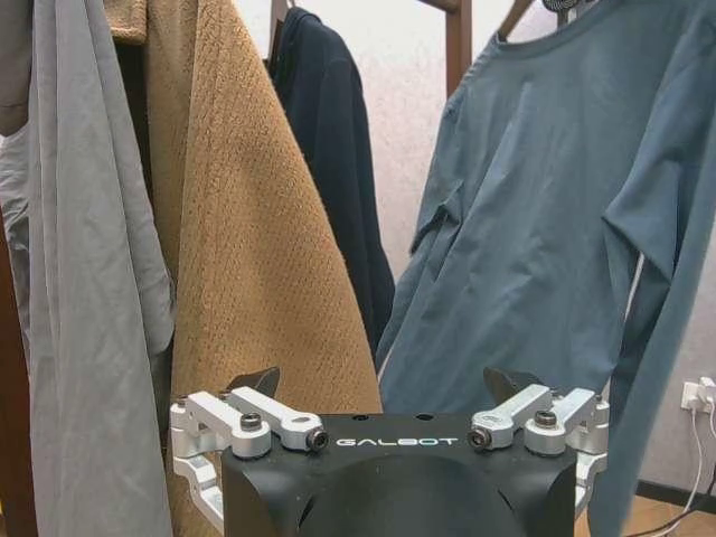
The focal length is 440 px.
### Tell me the distance from the viewpoint to the point at (x=199, y=288). No need to be exact.
Depth: 29 cm.

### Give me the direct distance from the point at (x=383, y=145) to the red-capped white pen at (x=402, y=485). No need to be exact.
I can't see the red-capped white pen here.

### Quick check: how far is the point at (x=82, y=491) from the point at (x=363, y=195)? No need to be exact.
Just about 33 cm.

